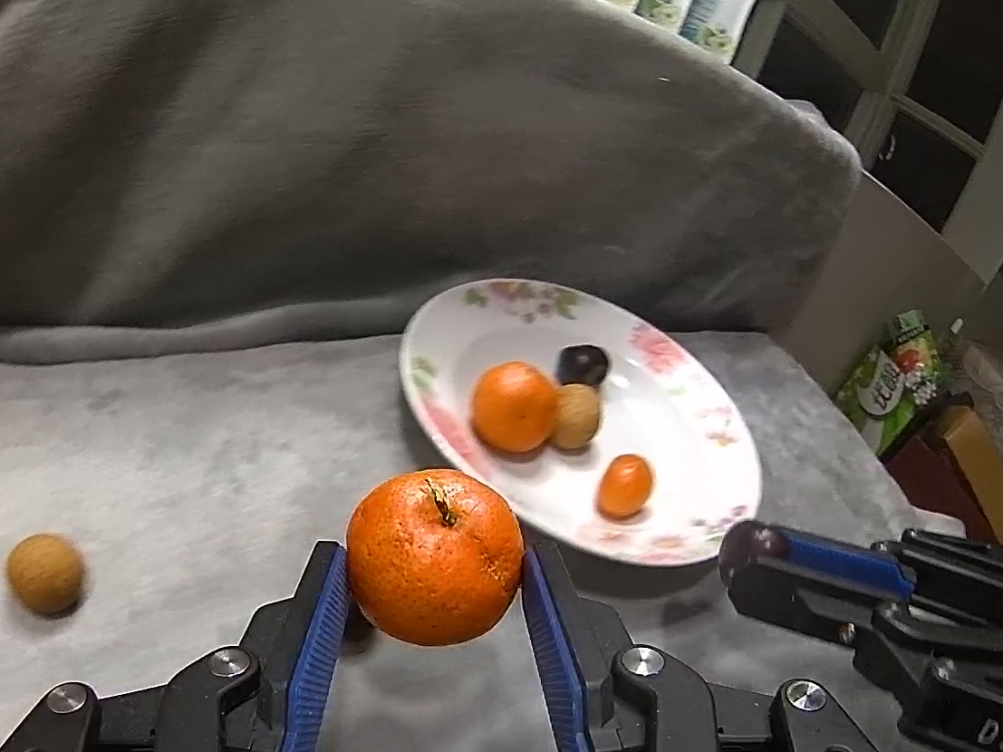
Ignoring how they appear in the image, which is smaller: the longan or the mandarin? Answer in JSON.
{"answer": "longan"}
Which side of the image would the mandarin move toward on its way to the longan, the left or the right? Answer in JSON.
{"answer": "left"}
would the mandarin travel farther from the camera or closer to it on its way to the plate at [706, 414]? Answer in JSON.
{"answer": "farther"}
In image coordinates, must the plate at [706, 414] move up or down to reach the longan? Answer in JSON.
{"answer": "down"}
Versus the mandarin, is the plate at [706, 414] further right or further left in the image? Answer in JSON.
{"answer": "right"}
